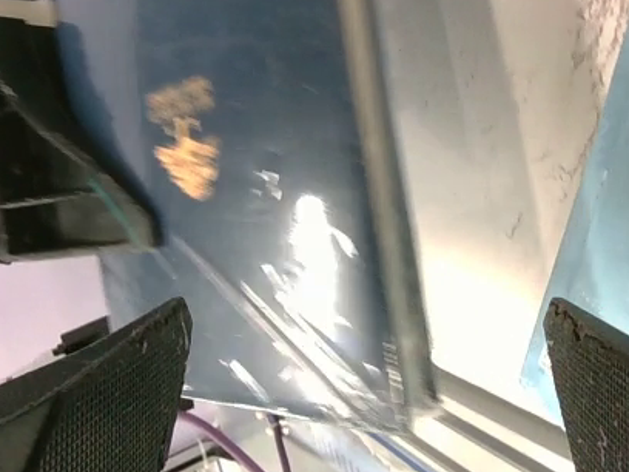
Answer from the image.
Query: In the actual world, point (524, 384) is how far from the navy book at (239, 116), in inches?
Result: Around 6.0 inches
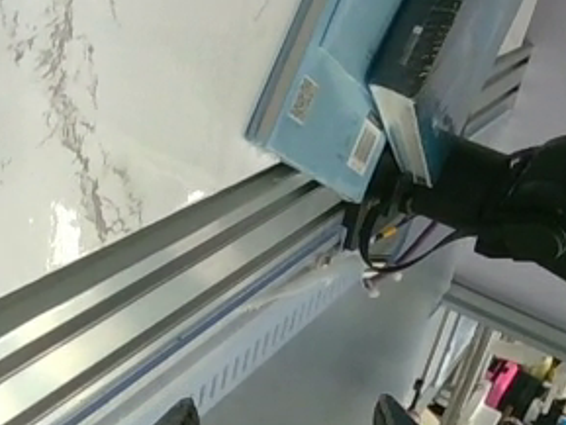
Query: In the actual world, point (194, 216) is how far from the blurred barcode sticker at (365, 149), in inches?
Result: Around 5.8 inches
